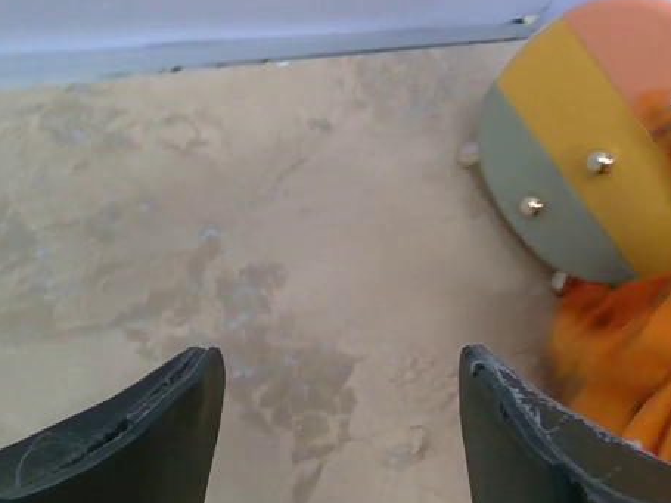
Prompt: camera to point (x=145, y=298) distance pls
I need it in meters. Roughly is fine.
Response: 0.42

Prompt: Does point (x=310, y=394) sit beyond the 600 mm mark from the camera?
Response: no

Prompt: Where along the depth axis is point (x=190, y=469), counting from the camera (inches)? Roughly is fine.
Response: 5

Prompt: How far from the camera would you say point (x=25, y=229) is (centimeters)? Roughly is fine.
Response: 41

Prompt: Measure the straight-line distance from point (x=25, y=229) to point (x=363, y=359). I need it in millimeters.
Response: 247

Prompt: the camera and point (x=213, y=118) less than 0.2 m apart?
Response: no

